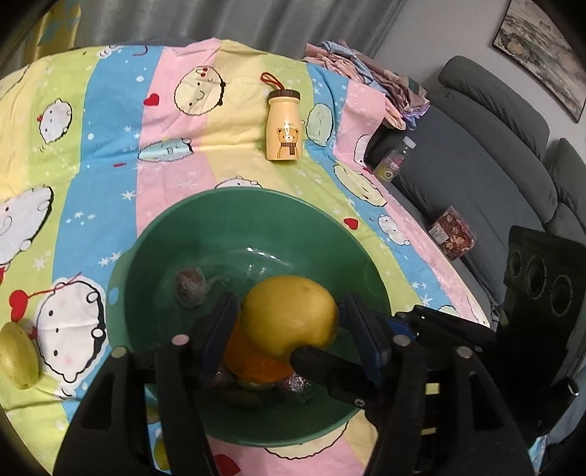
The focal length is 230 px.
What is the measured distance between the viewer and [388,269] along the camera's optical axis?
335mm

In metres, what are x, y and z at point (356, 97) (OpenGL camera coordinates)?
(0.163, 0.371, -0.484)

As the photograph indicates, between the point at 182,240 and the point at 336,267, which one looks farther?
the point at 336,267

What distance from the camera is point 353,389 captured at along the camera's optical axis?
0.245 ft

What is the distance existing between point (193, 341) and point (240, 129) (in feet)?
1.351

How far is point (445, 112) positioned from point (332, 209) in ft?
2.310

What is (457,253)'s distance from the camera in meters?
0.491

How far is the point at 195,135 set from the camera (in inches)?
13.61

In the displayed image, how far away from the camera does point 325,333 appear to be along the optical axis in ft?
0.345

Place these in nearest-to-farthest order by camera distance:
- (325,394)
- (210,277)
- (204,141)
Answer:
(325,394) < (210,277) < (204,141)

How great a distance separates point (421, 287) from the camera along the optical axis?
0.342m

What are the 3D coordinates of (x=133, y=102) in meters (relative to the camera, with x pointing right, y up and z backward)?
(-0.261, 0.223, -0.242)

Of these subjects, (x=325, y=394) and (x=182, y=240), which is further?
(x=182, y=240)

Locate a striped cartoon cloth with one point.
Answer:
(109, 146)

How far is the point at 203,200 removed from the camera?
0.574ft

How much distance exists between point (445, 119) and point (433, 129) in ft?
0.314

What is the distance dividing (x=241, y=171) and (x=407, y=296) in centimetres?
33.5

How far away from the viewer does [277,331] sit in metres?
0.102
